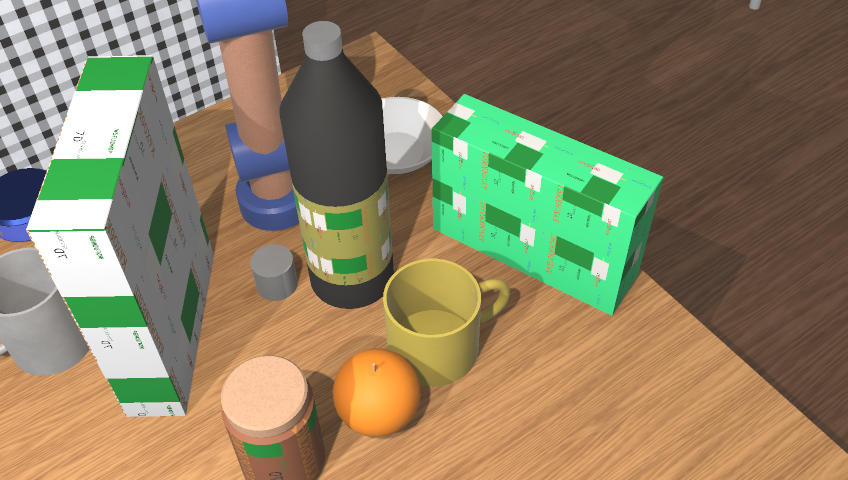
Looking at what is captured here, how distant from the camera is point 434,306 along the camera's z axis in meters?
0.924

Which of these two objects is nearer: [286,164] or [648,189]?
[648,189]

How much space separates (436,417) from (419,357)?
0.062 meters

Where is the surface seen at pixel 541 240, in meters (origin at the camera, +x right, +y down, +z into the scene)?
(0.116, 0.000, 0.908)

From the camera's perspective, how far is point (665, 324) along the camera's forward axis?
918 millimetres

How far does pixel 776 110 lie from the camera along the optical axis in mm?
2358

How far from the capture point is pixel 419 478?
2.682 ft

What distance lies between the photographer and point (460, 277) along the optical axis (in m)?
0.872

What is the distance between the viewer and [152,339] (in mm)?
763

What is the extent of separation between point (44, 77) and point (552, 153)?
87.9 cm

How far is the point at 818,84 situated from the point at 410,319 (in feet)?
6.203

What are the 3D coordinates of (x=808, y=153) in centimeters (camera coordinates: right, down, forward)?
(94.0, -21.2, 225.8)

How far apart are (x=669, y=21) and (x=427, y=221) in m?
1.832

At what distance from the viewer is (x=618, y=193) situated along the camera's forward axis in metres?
0.829

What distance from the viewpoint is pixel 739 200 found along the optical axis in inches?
85.14

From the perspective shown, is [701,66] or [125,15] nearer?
[125,15]

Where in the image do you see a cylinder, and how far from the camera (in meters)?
(274,272), 0.918 meters

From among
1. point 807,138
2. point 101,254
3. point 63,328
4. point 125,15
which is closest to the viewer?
point 101,254
